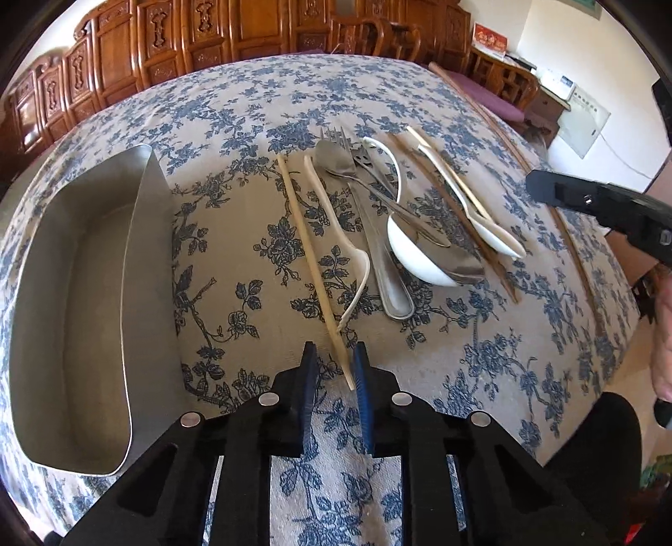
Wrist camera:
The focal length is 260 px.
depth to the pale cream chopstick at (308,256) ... 157 mm
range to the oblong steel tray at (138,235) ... 102 mm
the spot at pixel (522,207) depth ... 215 mm
